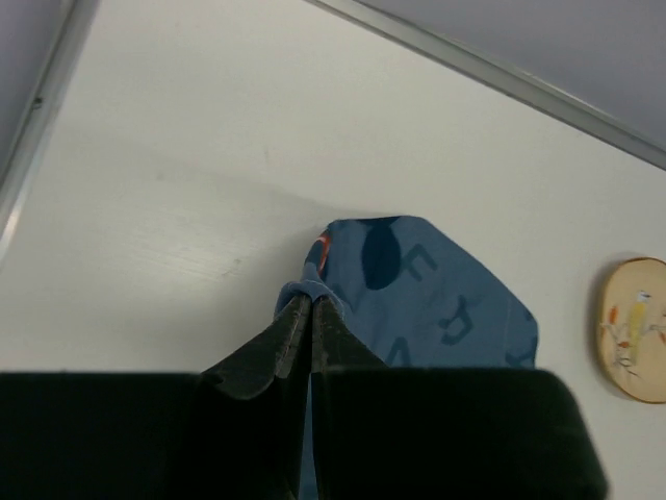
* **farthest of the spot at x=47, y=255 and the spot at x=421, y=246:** The spot at x=421, y=246.
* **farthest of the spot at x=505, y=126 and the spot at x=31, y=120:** The spot at x=505, y=126.
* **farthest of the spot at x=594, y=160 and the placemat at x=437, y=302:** The spot at x=594, y=160.
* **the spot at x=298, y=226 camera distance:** 42.6 cm.
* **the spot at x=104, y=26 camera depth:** 38.5 cm.
